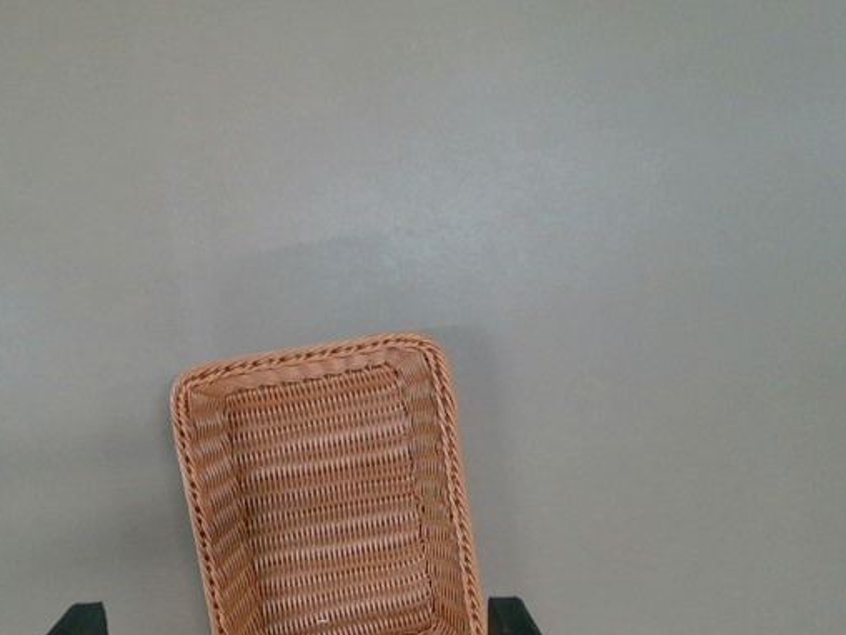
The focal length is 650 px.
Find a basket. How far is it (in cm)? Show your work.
Position in the image: (317, 449)
Edges: (198, 551), (466, 508)
Size in the image = √((466 − 198)² + (551 − 508)²) = 271 px
Real size ≈ 24.1 cm
Distance = focal length × real size / size in the image = 650 × 24.1 / 271 = 57.8 cm
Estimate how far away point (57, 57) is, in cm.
58.4
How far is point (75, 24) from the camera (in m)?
0.581
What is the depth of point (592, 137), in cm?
59.2
